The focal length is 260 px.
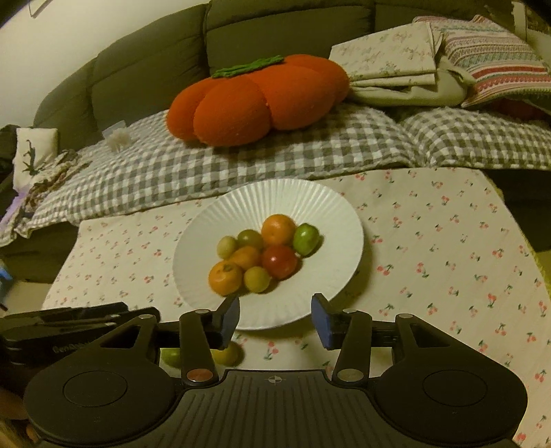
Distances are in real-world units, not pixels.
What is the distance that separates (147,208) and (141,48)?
31.34 inches

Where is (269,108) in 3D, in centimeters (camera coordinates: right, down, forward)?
(-1.2, -19.7, 35.7)

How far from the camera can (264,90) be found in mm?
353

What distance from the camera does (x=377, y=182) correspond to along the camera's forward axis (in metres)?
0.341

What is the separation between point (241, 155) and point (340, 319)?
1.213 ft

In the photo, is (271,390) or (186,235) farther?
(186,235)

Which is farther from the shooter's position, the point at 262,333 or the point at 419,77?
the point at 419,77

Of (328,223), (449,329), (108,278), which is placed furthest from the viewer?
(108,278)

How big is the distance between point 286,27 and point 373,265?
0.804 metres

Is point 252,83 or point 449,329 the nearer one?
point 449,329

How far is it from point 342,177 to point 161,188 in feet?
1.029

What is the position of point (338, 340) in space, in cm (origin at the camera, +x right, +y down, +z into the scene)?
(2.4, 4.0, 9.2)

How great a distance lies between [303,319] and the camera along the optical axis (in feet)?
0.793

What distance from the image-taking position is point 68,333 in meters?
0.115

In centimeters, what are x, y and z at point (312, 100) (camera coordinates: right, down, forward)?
(5.5, -21.2, 35.3)

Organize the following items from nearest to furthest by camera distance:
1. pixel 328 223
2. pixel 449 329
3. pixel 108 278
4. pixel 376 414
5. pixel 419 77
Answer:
pixel 376 414 < pixel 449 329 < pixel 328 223 < pixel 108 278 < pixel 419 77

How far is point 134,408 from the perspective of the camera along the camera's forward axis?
0.040 metres

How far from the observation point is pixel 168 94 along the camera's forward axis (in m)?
0.774

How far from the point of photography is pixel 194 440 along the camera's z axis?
0.116 ft

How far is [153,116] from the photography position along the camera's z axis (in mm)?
754

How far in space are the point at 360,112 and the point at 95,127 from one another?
43.67 inches

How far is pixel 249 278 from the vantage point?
25.1 centimetres

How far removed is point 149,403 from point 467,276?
0.299 m
